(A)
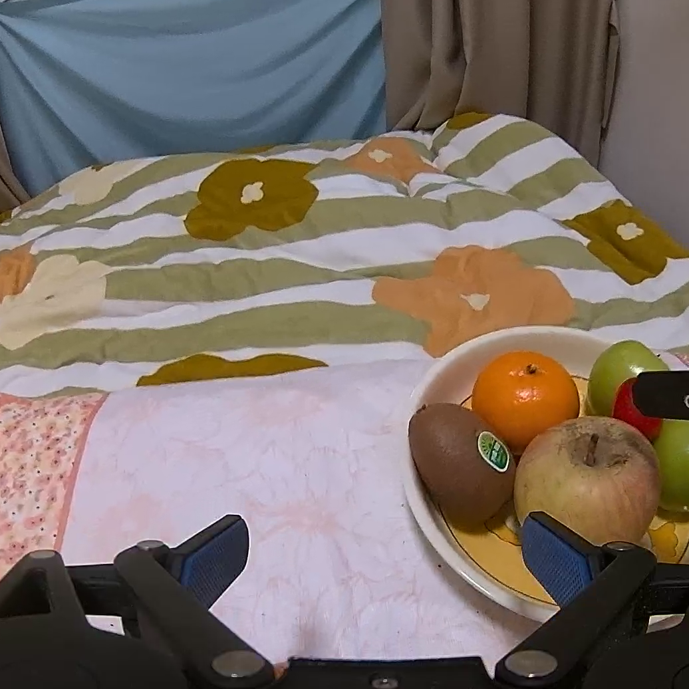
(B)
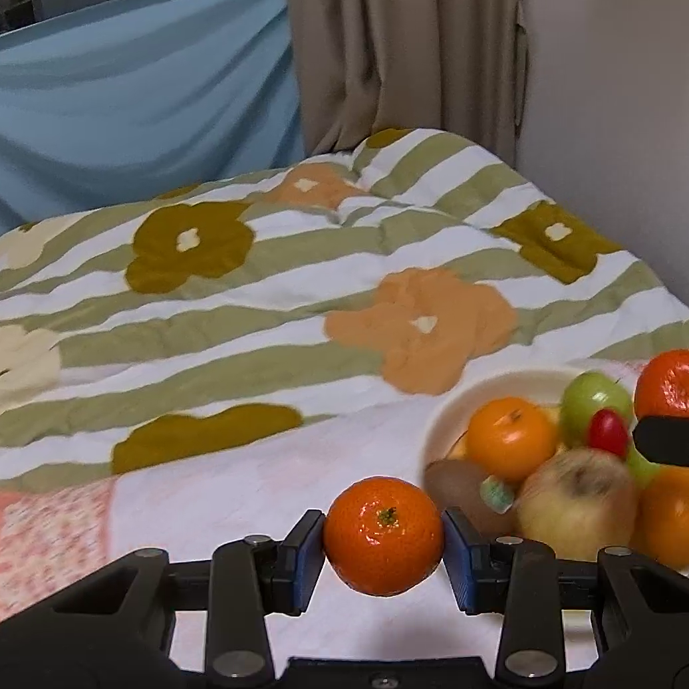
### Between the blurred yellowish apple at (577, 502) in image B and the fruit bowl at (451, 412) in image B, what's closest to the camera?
Going with the blurred yellowish apple.

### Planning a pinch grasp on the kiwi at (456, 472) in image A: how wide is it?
Around 4.3 cm, I'd say.

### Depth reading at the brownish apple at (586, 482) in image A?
19.6 cm.

